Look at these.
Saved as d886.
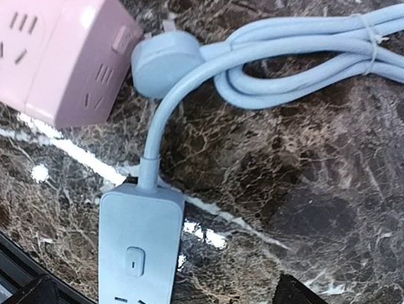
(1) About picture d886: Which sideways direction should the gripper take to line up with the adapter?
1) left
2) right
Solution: 1
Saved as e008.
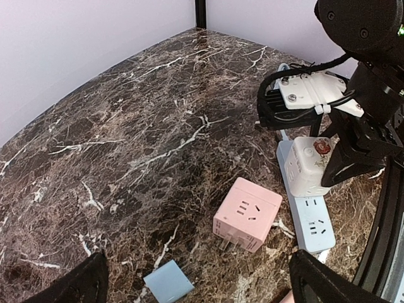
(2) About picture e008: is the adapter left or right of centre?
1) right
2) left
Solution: 1
